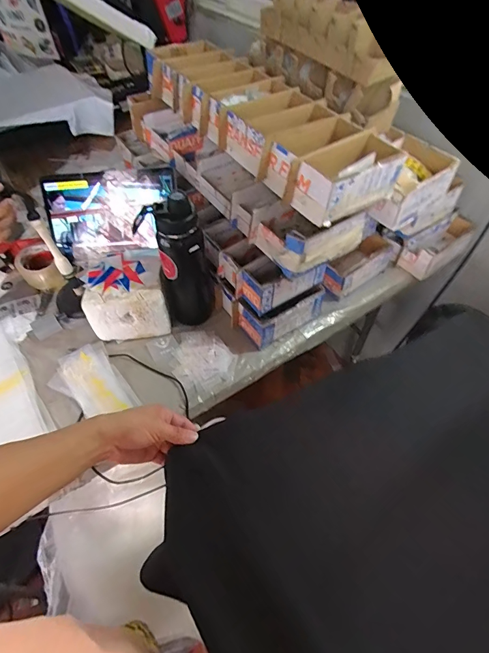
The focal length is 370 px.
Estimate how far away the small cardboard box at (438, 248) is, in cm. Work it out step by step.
Edges: (402, 269), (473, 224)
Physical size ≈ 19.4 cm
Size in the image = √((473 − 402)² + (269 − 224)²) = 84 px
Distance from the camera = focal length × physical size ÷ size in the image = 370 × 19.4 ÷ 84 = 85.5 cm
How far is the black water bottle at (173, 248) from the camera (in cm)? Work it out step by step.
Edges: (154, 202), (207, 320)
Physical size ≈ 23.8 cm
Size in the image = √((207 − 154)² + (320 − 202)²) = 129 px
Distance from the camera = focal length × physical size ÷ size in the image = 370 × 23.8 ÷ 129 = 68.3 cm
